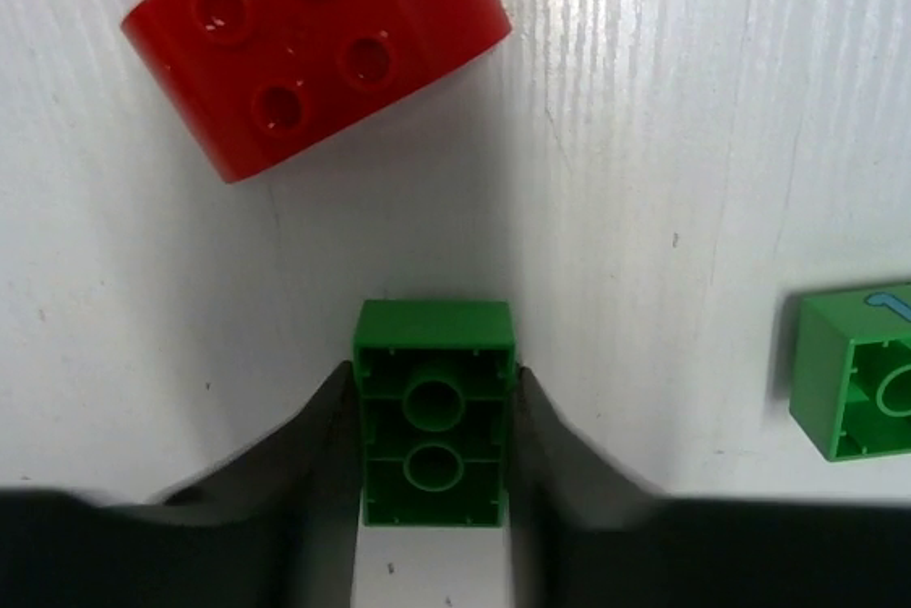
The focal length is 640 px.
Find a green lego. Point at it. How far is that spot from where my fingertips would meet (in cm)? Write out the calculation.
Where the fingertips would meet: pixel (440, 378), depth ≈ 14.9 cm
Green lego: pixel (890, 359), depth ≈ 13.2 cm
Forward = object depth - fingertip depth = 13.2 - 14.9 = -1.7 cm
Right of the fingertips ≈ 9.5 cm
Down from the fingertips ≈ -0.6 cm
Distance = √(forward² + right² + down²) = √((-1.7)² + 9.5² + (-0.6)²) = 9.7 cm
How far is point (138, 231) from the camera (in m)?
0.13
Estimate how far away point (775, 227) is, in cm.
13.8
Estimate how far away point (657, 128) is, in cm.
12.8
